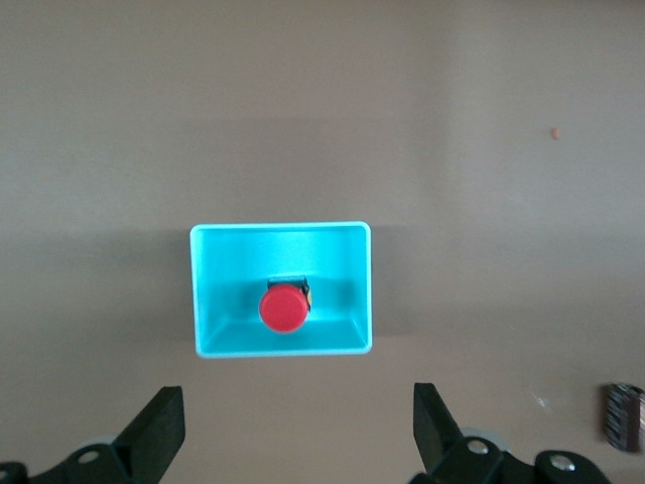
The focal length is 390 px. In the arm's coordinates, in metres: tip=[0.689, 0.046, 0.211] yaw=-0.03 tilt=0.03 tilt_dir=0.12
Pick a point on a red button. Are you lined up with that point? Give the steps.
Red button: at (283, 305)
Going straight down, the gripper lands at: (308, 310)
Offset right in the picture ~ -0.018 m
Offset up in the picture ~ 0.005 m
Picture right, in the arm's axes = (cos(yaw), sin(yaw)) = (cos(-0.03), sin(-0.03)) = (1.000, -0.030)
Picture up, in the arm's axes = (-sin(yaw), cos(yaw)) = (0.030, 1.000)
Move = offset right * picture right + offset up * picture up = -0.018 * (1.000, -0.030) + 0.005 * (0.030, 1.000) = (-0.018, 0.006) m
Goal = tip + move = (0.689, 0.046) + (-0.018, 0.006) = (0.671, 0.052) m
Distance to move = sqrt((-0.018)**2 + 0.006**2) = 0.019 m
Lined up (within 0.02 m)? 0.019 < 0.02, so yes
